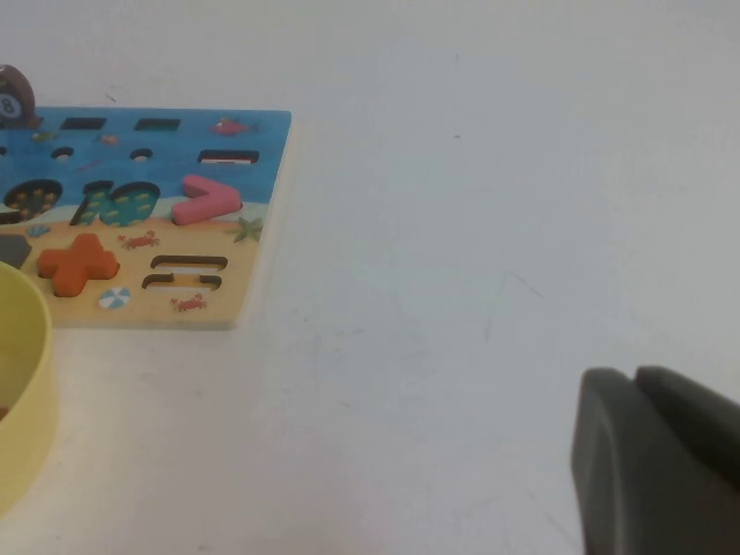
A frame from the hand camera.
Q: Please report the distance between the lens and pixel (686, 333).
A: 0.29 m.
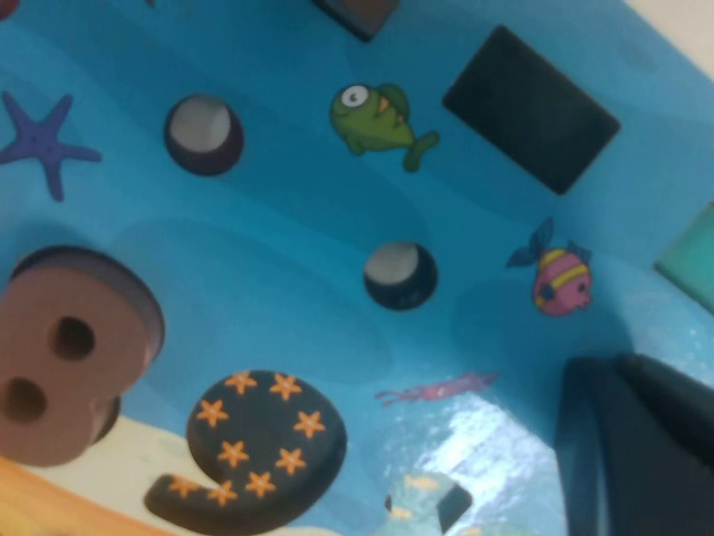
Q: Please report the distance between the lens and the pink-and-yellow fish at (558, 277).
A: 0.12 m.
